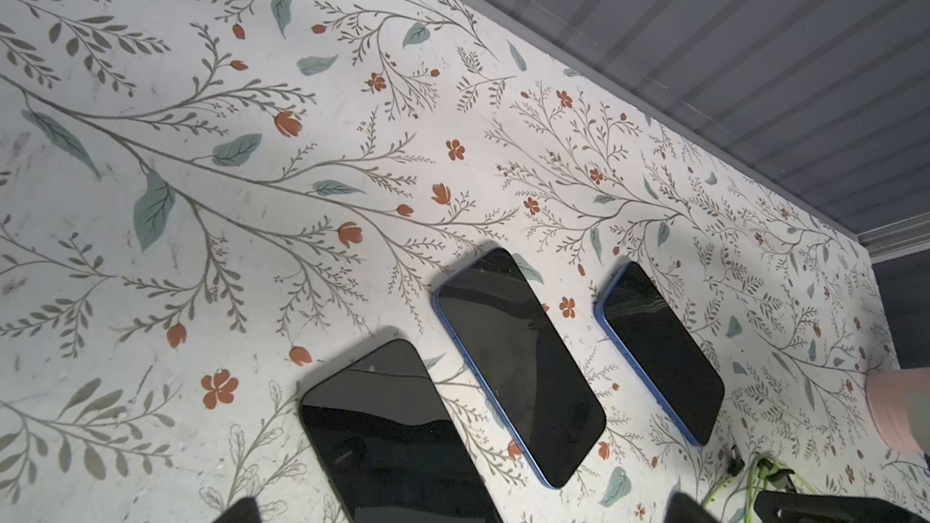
| depth of the phone near x=490, y=311 | 273 mm |
| object length the phone near x=490, y=311 | 146 mm |
